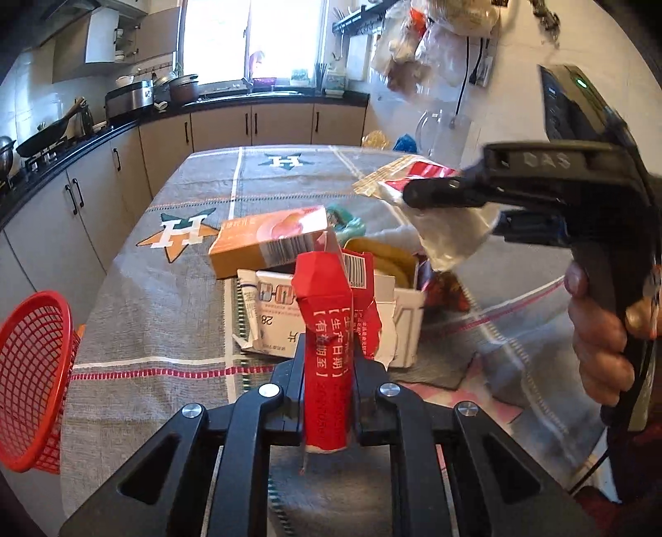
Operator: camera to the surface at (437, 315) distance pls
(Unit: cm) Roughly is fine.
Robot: I'd say 20 cm.
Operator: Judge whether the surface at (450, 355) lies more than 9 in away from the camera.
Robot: no
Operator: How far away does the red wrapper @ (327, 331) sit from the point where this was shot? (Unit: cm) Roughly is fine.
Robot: 7 cm or so.
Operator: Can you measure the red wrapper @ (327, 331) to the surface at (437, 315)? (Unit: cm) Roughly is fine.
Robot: Best guess: 16 cm.
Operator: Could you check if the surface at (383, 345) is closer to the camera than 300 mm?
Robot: yes
